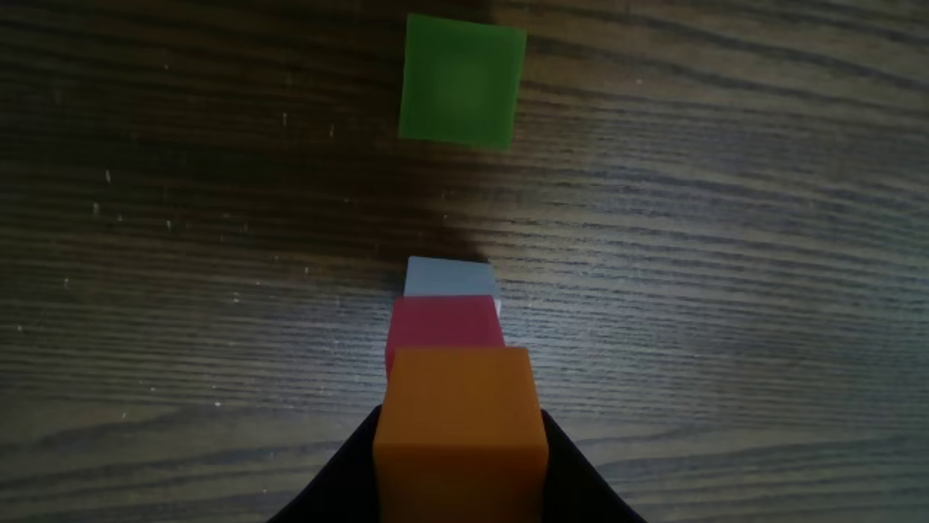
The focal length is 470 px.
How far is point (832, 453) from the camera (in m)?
0.183
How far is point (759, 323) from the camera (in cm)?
16.0
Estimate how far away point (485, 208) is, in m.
0.141
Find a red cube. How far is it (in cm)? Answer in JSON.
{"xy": [444, 327], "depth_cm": 11.0}
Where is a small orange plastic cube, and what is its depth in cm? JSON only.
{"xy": [463, 422], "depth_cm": 7.6}
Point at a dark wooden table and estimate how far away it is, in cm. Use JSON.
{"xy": [173, 218], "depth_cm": 13.7}
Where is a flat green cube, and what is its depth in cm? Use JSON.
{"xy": [463, 80], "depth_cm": 10.4}
